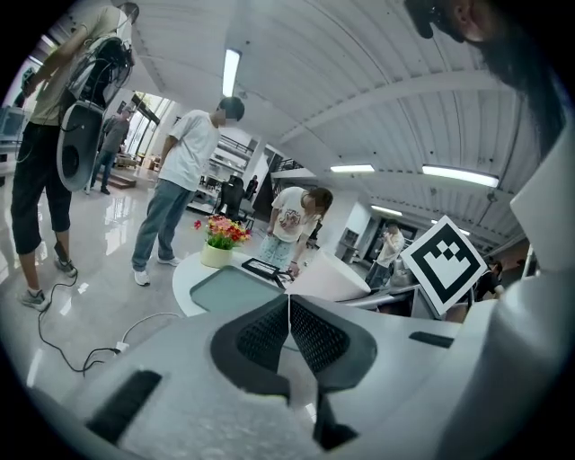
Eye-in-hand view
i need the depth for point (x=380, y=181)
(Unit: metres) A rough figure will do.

3.35 metres

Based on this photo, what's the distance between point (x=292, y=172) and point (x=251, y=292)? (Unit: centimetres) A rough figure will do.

533 centimetres

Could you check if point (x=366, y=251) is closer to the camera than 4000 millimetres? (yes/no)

no

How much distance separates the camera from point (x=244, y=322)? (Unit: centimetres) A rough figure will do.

7 centimetres

